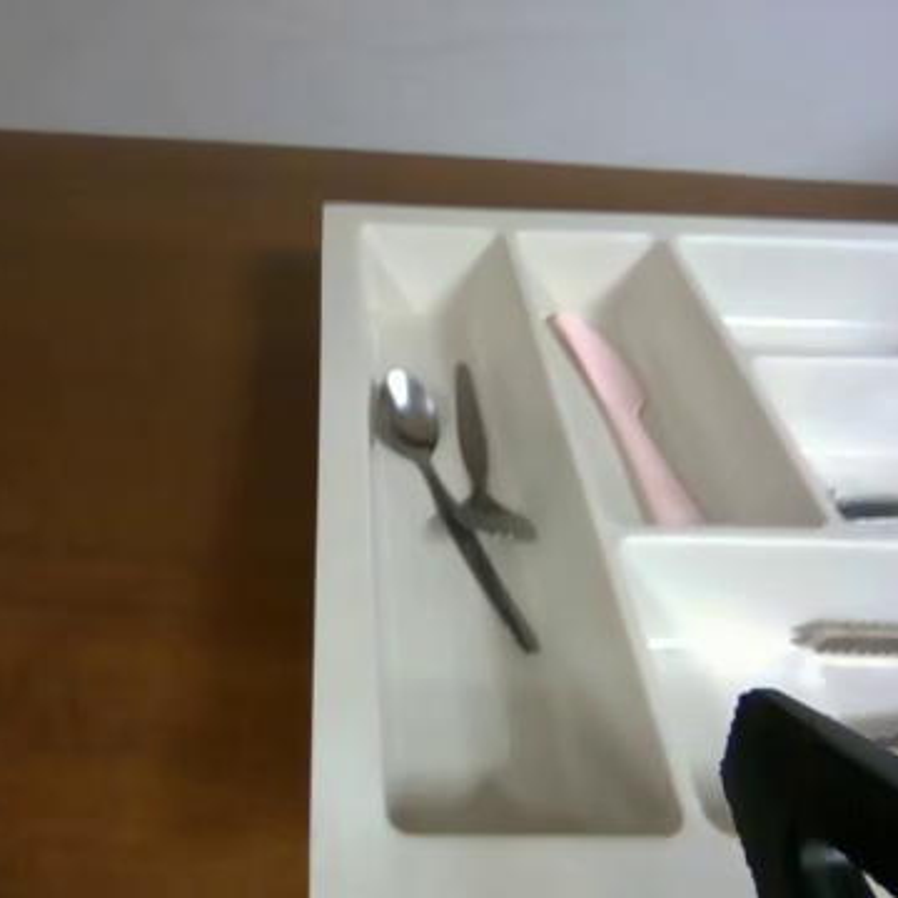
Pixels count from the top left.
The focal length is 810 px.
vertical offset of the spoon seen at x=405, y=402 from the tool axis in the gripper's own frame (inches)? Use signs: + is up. -2.6
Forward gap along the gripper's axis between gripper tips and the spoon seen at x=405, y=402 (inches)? 10.3
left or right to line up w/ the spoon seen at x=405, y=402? right
